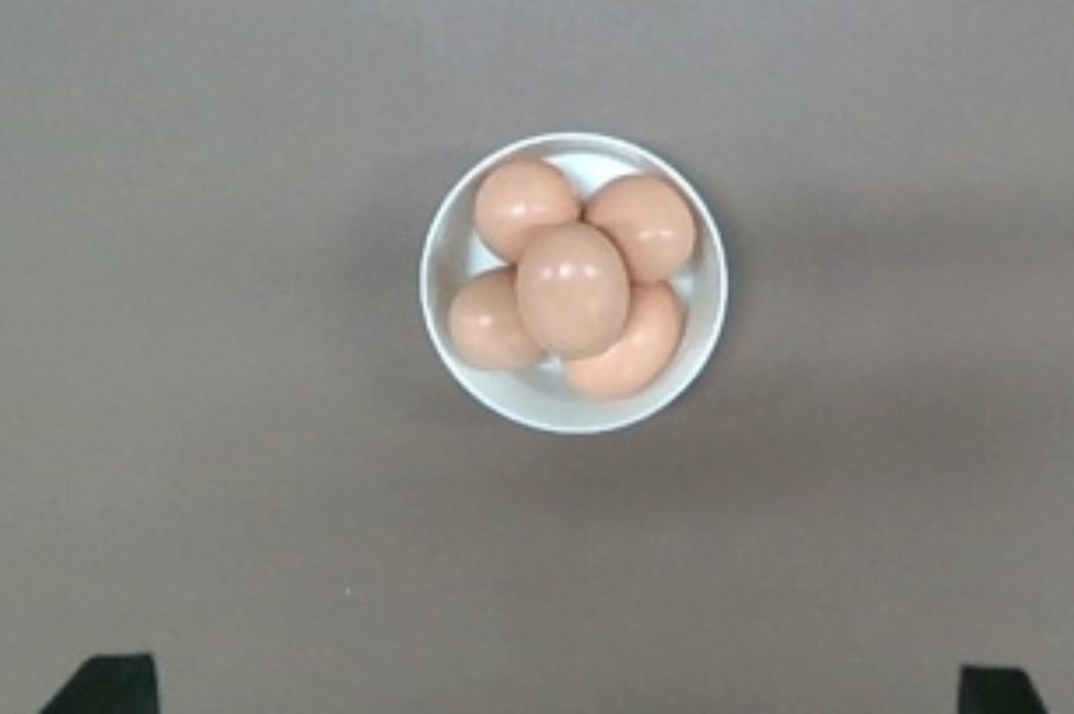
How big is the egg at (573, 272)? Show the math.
Real span ≈ 5.3 cm
Endpoints: (573, 222), (573, 358)
Span in the image = 358 − 222 = 136 px
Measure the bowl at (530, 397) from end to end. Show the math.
Real span ≈ 12.0 cm
Endpoints: (421, 283), (725, 283)
Span in the image = 725 − 421 = 304 px
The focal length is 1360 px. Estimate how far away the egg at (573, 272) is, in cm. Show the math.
Depth = focal length × real span ÷ span in the image = 1360 × 5.3 ÷ 136 = 53.0 cm
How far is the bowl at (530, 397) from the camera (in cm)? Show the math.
Depth = focal length × real span ÷ span in the image = 1360 × 12.0 ÷ 304 = 53.7 cm
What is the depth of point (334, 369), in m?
0.583
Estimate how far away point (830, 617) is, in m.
0.598
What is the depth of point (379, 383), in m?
0.583
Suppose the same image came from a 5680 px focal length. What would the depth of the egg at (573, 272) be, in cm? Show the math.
Depth = focal length × real span ÷ span in the image = 5680 × 5.3 ÷ 136 = 221.4 cm
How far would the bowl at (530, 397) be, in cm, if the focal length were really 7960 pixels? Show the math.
Depth = focal length × real span ÷ span in the image = 7960 × 12.0 ÷ 304 = 314.2 cm
